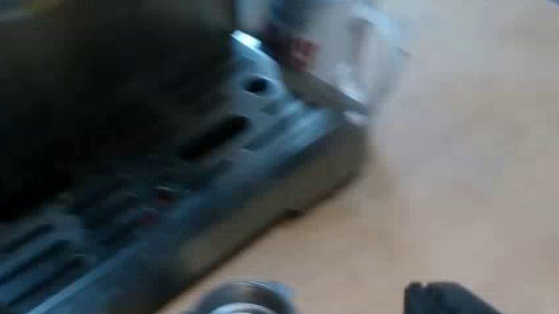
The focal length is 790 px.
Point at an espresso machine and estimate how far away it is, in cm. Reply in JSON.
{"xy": [24, 113], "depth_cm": 47.4}
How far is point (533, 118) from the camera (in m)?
0.594
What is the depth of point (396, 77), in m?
0.630
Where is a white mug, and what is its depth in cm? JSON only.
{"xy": [308, 51], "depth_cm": 57.5}
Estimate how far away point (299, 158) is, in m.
0.481
